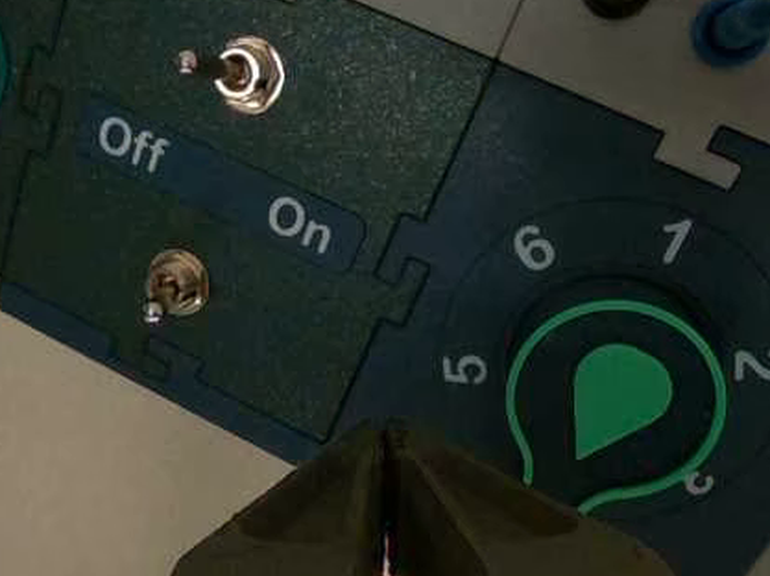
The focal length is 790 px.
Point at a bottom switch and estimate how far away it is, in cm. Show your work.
Location: (174, 283)
Opposite edges: (176, 248), (176, 316)
Size in pixels = 316 - 248 = 68 px
Real size ≈ 1.7 cm
Depth = focal length · real size / size in pixels = 790 · 1.7 / 68 = 19.8 cm
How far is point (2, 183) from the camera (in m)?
0.207
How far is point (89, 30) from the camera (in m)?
0.188
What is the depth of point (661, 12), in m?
0.153
